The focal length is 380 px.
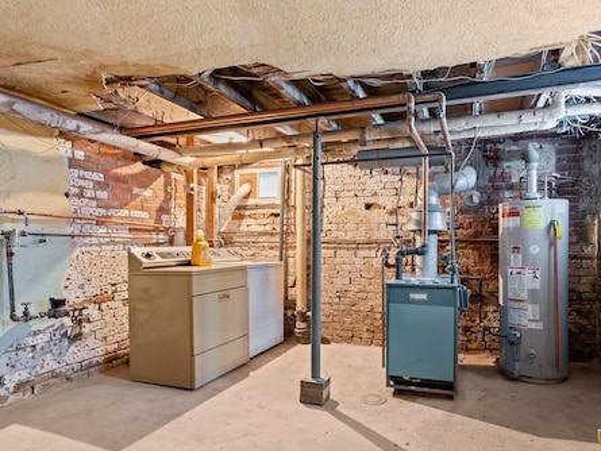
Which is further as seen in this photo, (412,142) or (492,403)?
(412,142)

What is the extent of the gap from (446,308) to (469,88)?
1610mm

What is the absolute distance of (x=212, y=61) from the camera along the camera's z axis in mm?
2239

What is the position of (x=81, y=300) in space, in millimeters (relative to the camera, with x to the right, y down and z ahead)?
(-1906, 665, 3569)

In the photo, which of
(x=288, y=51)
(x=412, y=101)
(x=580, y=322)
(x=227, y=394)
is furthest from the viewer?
(x=580, y=322)

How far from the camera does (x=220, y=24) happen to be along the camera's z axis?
189 cm

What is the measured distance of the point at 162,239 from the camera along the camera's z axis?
4484 mm

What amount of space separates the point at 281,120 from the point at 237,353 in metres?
2.18

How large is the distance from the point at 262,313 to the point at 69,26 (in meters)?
2.98

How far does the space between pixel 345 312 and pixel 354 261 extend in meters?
0.61

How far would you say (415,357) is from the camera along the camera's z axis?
2914mm

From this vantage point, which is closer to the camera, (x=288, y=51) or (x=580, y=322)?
(x=288, y=51)

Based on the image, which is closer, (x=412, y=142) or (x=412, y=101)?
(x=412, y=101)

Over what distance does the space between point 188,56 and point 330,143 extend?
5.85ft

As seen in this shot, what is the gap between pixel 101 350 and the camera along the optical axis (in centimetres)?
375

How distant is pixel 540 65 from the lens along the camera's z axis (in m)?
2.38

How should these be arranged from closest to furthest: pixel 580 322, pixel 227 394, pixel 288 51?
pixel 288 51, pixel 227 394, pixel 580 322

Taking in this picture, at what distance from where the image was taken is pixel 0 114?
300 centimetres

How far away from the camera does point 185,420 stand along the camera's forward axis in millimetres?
2611

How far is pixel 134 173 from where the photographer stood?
13.6 ft

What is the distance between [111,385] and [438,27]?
353 cm

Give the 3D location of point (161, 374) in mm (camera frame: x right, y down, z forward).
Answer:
(-1133, 1238, 3274)

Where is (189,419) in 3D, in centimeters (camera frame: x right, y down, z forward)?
(-73, 130, 263)
